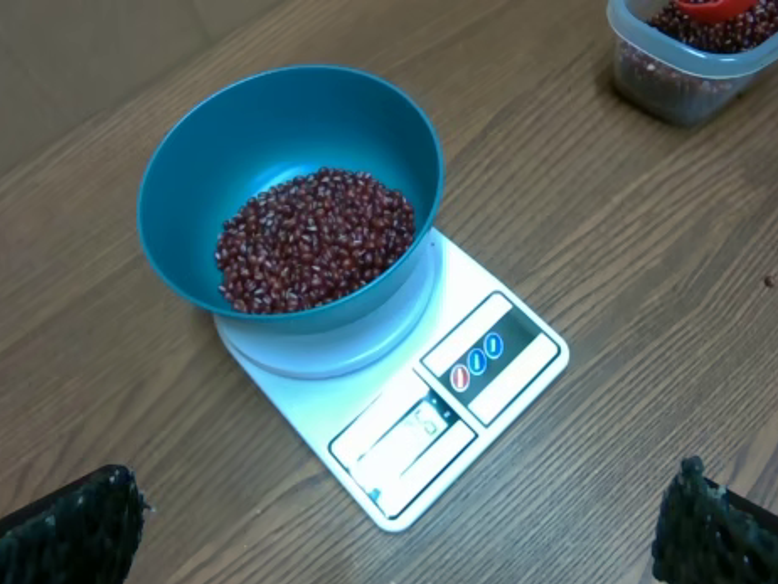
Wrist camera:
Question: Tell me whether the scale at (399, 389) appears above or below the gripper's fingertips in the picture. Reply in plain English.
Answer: In the picture, the scale at (399, 389) is above the gripper's fingertips.

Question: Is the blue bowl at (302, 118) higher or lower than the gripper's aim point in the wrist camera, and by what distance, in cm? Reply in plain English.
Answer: Aligning the fingers with the blue bowl at (302, 118), as seen in the wrist camera, takes a vertical move of 2.4 cm up.

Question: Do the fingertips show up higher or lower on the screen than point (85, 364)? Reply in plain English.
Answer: In the photo, the fingertips appear lower than point (85, 364).

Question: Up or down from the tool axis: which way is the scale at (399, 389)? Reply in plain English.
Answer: To aim directly at the scale at (399, 389), the end effector must shift, in its own frame, down.

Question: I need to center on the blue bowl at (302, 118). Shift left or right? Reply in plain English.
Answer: To reach the blue bowl at (302, 118), the hand has to go left.

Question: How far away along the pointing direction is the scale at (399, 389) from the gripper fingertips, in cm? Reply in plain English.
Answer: Moving straight along its axis, the tool tip reaches the level of the scale at (399, 389) after 19.5 cm.

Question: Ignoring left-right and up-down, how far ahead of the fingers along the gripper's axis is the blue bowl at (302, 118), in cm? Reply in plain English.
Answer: Only counting the approach direction, the blue bowl at (302, 118) is forward of the fingertip plane by 29.9 cm.

